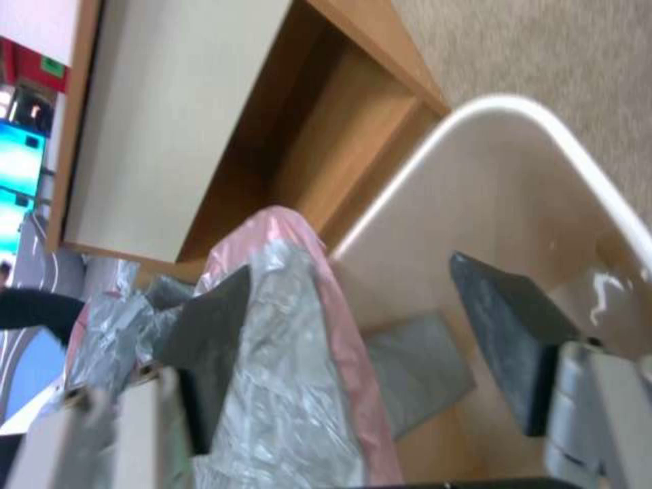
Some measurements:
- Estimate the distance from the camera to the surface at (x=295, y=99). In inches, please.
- The distance between the lens and the surface at (x=295, y=99) is 28.7 in.
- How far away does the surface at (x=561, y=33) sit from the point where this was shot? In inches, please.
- In this image, the depth of the surface at (x=561, y=33) is roughly 15.9 in.
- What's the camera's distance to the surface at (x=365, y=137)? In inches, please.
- In this image, the depth of the surface at (x=365, y=137) is roughly 21.6 in.
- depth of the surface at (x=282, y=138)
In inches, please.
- The surface at (x=282, y=138) has a depth from the camera of 29.4 in.
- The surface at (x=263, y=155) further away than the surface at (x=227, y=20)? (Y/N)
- Y
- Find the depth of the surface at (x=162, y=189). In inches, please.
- The estimated depth of the surface at (x=162, y=189) from the camera is 18.0 in.
